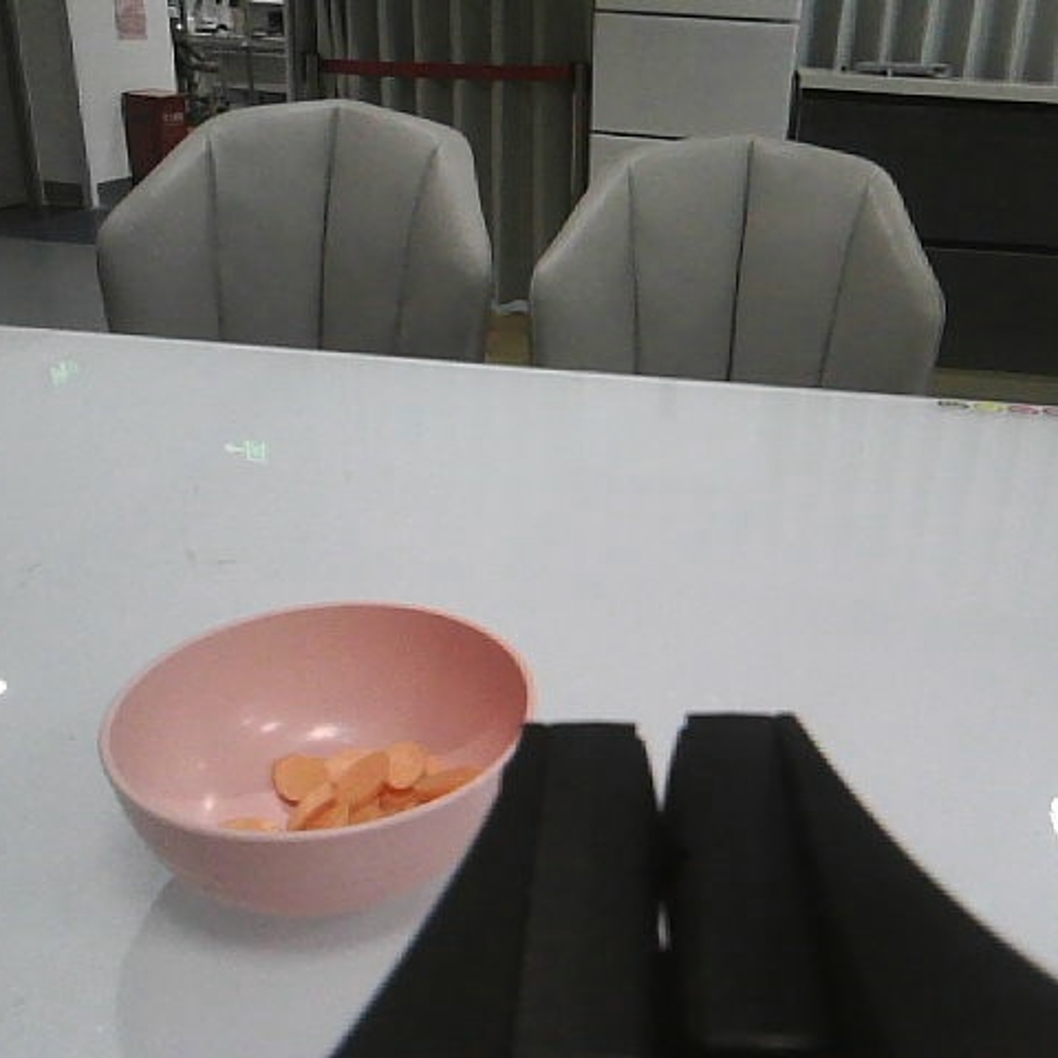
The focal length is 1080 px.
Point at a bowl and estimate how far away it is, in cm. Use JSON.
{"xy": [316, 682], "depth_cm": 41.6}
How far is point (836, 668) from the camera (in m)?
0.505
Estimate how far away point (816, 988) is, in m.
0.083
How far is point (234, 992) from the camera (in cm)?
31.9
